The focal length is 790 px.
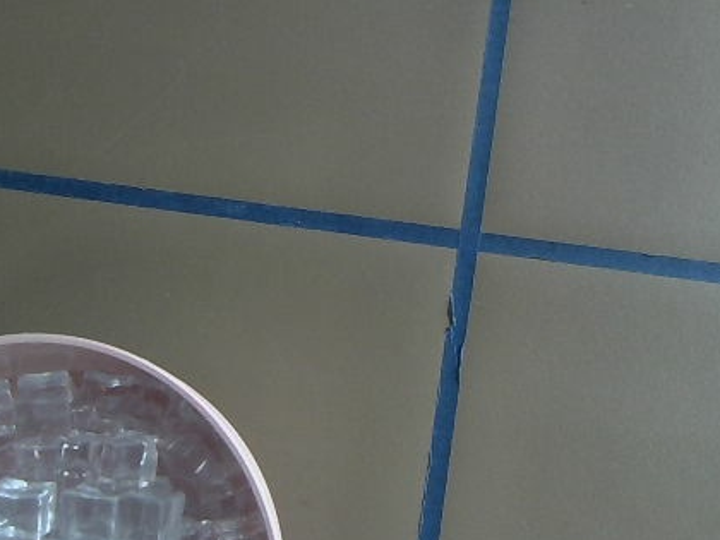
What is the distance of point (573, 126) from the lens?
0.402 meters

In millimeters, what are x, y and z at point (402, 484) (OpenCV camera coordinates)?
(21, 106, 397)

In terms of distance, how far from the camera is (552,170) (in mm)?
401

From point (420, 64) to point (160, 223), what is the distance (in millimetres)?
160

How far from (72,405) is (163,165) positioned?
131mm

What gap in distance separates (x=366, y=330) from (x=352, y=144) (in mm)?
97

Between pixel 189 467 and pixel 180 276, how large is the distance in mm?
105

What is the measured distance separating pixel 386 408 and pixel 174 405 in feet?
0.343

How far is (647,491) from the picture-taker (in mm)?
385

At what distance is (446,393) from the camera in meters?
0.399

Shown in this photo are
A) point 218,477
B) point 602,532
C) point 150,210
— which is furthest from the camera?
point 150,210

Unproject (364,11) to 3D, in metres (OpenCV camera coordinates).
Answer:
(0.002, -0.138, 0.417)

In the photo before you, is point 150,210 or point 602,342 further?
point 150,210

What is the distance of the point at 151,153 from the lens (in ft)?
1.390

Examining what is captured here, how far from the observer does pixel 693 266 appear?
0.390m

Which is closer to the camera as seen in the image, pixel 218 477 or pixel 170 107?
pixel 218 477

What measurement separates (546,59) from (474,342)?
0.499ft

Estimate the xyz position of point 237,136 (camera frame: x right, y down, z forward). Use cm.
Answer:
(-6.5, -7.1, 42.0)

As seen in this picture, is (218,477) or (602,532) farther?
(602,532)

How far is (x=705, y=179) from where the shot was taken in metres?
0.393

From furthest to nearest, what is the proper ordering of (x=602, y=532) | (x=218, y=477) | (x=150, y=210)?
(x=150, y=210), (x=602, y=532), (x=218, y=477)

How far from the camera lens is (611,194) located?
1.303ft

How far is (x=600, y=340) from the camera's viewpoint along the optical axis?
0.393 m
